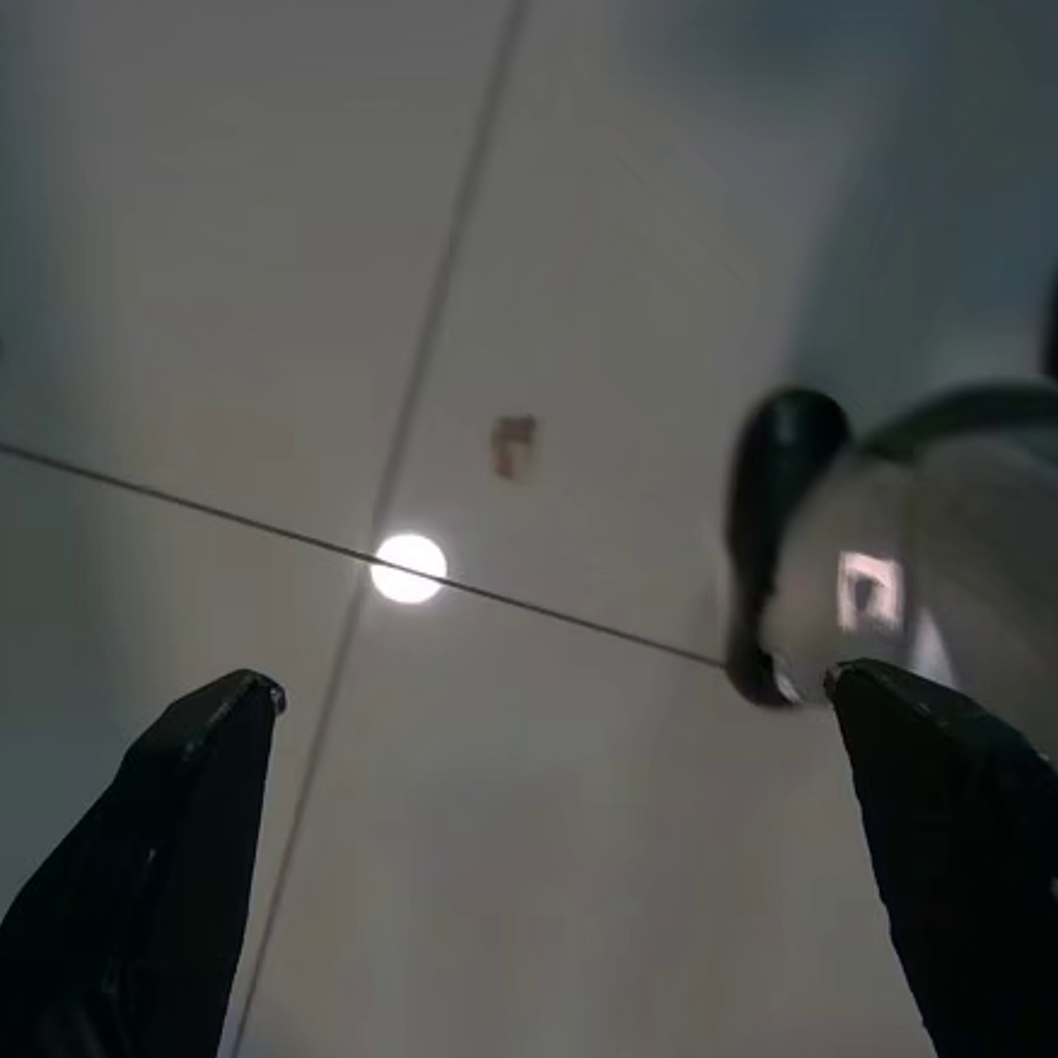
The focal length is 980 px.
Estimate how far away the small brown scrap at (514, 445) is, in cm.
60.7
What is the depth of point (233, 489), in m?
0.633
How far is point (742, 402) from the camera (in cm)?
59.5
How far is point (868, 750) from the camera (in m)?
0.106
